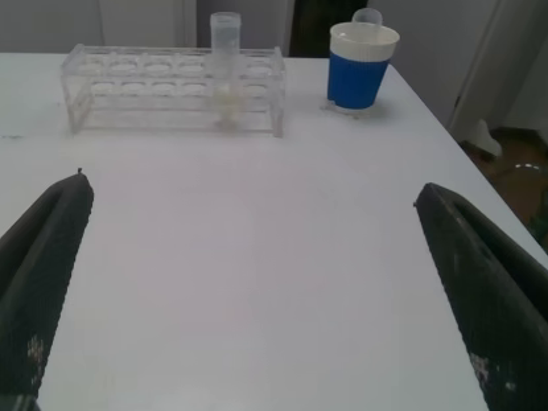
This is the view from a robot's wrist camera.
the spot at (x=240, y=194) vs the spot at (x=378, y=348) nearer:
The spot at (x=378, y=348)
front-most of the spot at (x=349, y=257), the spot at (x=38, y=27):
The spot at (x=349, y=257)
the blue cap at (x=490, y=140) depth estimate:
Not in frame
